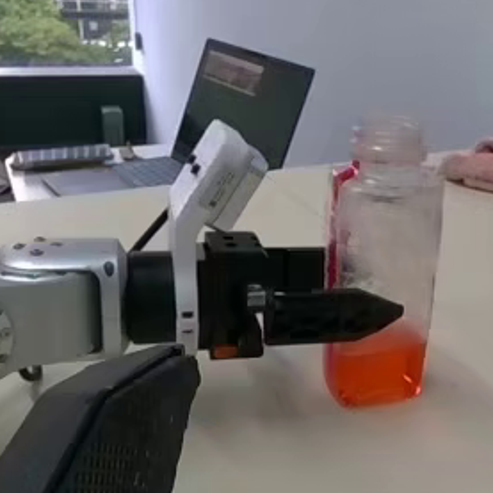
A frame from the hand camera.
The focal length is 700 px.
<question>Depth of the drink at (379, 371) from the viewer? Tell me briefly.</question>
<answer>Somewhere near 15.8 inches.</answer>
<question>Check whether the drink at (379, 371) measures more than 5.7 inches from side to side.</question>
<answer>No</answer>
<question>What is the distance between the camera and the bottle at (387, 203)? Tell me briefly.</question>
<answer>Estimated at 13.9 inches.</answer>
